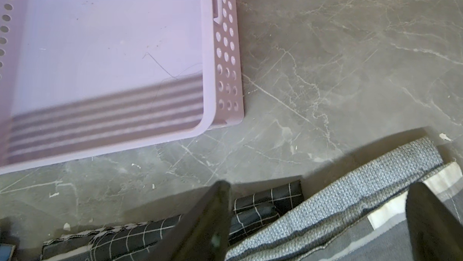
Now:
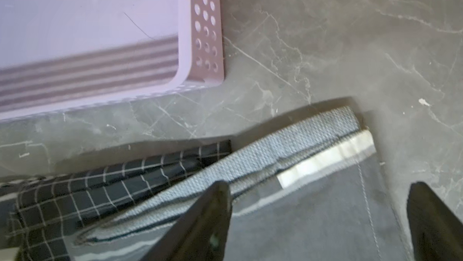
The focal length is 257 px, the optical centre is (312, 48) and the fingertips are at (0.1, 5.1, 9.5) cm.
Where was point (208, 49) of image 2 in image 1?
[229, 89]
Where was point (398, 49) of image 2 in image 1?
[415, 83]
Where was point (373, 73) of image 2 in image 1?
[391, 108]
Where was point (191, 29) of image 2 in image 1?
[215, 73]
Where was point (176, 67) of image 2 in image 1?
[199, 108]
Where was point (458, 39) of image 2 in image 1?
out of view
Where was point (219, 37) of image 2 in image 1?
[238, 76]
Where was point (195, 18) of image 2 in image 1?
[218, 61]
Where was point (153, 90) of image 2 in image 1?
[182, 134]
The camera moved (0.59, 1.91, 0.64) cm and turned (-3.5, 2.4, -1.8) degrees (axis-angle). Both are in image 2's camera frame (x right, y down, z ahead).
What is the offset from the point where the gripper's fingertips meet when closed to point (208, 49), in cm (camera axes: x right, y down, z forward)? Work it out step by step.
Match in image 1: (229, 89)
Lens distortion: small, but non-square pixels can throw off triangulation
Estimated depth ≈ 24.1 cm
Right of the camera = (x - centre x) · depth / focal length = (208 - 312) · 24.1 / 257 = -9.8 cm
Down from the camera = (y - centre y) · depth / focal length = (49 - 48) · 24.1 / 257 = 0.1 cm
Offset = (right, down, depth) - fingertips = (-9.8, 0.1, 24.1) - (0.1, 5.1, 9.5) = (-9.9, -5.0, 14.6) cm
Between the fingers? no
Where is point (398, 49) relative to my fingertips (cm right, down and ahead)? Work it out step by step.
Match in image 1: (415, 83)
Lens distortion: small, but non-square pixels can throw off triangulation
Estimated depth ≈ 26.0 cm
Right of the camera = (x - centre x) · depth / focal length = (398 - 312) · 26.0 / 257 = 8.7 cm
Down from the camera = (y - centre y) · depth / focal length = (49 - 48) · 26.0 / 257 = 0.1 cm
Offset = (right, down, depth) - fingertips = (8.7, 0.1, 26.0) - (0.1, 5.1, 9.5) = (8.6, -5.0, 16.5) cm
Between the fingers? no
